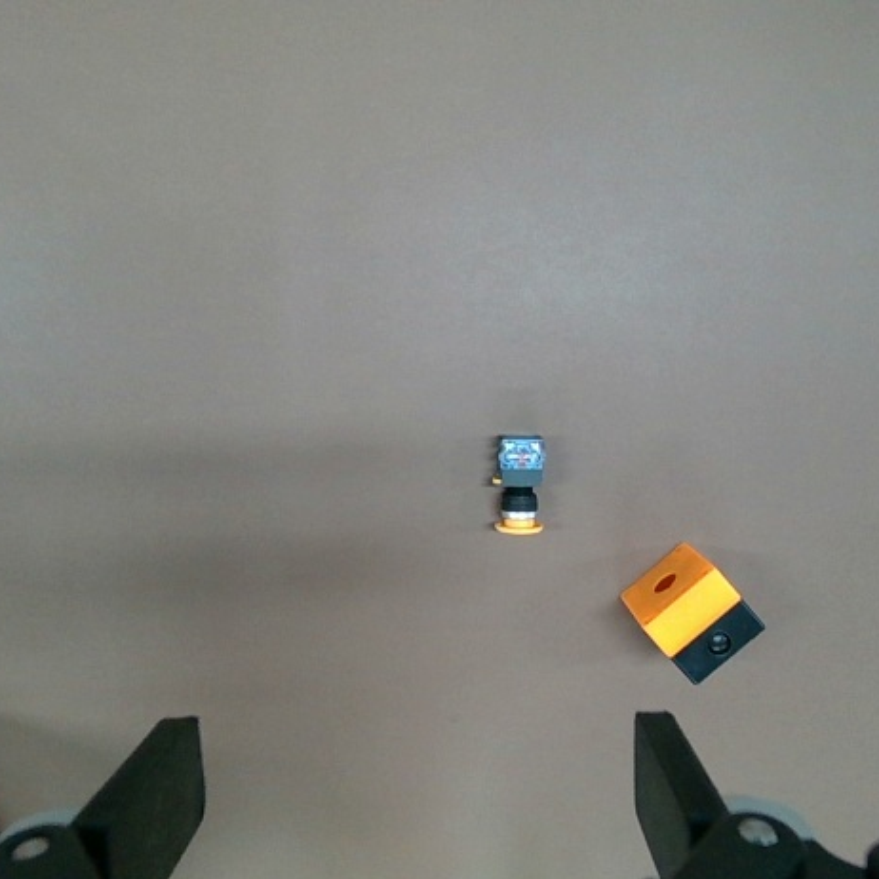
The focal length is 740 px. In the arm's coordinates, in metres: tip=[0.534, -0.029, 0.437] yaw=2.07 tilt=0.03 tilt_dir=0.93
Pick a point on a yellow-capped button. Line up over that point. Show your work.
Yellow-capped button: at (520, 486)
Going straight down, the gripper lands at: (441, 455)
Offset right in the image ≈ 0.061 m
Offset up in the image ≈ -0.021 m
Image right, in the arm's axes = (cos(yaw), sin(yaw)) = (cos(2.07), sin(2.07)) = (-0.479, 0.878)
Image up, in the arm's axes = (-sin(yaw), cos(yaw)) = (-0.878, -0.479)
Move = offset right × image right + offset up × image up = 0.061 × (-0.479, 0.878) + (-0.021) × (-0.878, -0.479) = (-0.011, 0.064) m
New position = tip + move = (0.534, -0.029) + (-0.011, 0.064) = (0.523, 0.035) m
Distance to move = √((-0.011)² + 0.064²) = 0.065 m
Lined up before moving (within 0.02 m)? 0.065 ≥ 0.02, so no
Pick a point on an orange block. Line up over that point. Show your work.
Orange block: at (689, 613)
Going straight down, the gripper lands at: (441, 455)
Offset right in the image ≈ 0.184 m
Offset up in the image ≈ -0.113 m
Image right, in the arm's axes = (cos(yaw), sin(yaw)) = (cos(2.07), sin(2.07)) = (-0.479, 0.878)
Image up, in the arm's axes = (-sin(yaw), cos(yaw)) = (-0.878, -0.479)
Move = offset right × image right + offset up × image up = 0.184 × (-0.479, 0.878) + (-0.113) × (-0.878, -0.479) = (0.011, 0.216) m
New position = tip + move = (0.534, -0.029) + (0.011, 0.216) = (0.545, 0.187) m
Distance to move = √(0.011² + 0.216²) = 0.216 m
Lined up before moving (within 0.02 m)? 0.216 ≥ 0.02, so no
